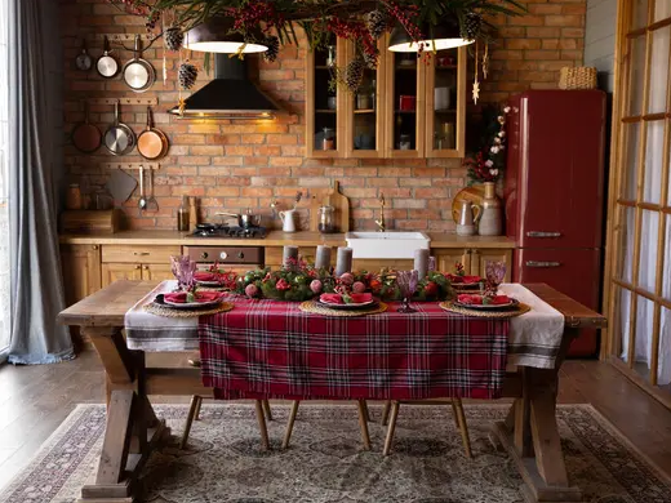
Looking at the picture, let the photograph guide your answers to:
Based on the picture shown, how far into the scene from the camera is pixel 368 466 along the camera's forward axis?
3530mm

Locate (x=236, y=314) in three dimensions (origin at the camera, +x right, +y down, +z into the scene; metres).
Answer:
(-0.40, 0.25, 3.12)

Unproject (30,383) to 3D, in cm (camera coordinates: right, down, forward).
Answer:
(-188, 81, 469)

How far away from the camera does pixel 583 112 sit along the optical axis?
17.0ft

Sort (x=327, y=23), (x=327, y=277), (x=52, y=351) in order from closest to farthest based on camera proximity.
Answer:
(x=327, y=23) → (x=327, y=277) → (x=52, y=351)

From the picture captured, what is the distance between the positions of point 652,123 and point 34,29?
13.1ft

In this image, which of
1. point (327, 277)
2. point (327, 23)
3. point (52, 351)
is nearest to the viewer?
point (327, 23)

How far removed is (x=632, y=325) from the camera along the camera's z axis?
15.9 feet

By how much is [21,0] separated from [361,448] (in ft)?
11.7

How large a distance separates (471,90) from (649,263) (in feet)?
6.16

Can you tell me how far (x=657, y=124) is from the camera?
458 cm

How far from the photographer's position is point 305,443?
12.5 ft

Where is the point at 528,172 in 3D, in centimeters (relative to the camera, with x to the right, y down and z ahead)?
(131, -54, 526)

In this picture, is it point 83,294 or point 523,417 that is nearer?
point 523,417

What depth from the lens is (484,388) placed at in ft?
10.3

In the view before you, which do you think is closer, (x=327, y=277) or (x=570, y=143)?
(x=327, y=277)

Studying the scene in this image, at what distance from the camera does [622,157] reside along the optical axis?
5051 millimetres

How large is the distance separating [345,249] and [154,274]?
2319 millimetres

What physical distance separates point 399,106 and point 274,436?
8.79ft

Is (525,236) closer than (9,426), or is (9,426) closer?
(9,426)

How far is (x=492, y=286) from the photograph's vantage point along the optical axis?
10.9 ft

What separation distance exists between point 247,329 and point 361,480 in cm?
88

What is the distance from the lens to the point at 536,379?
331 cm
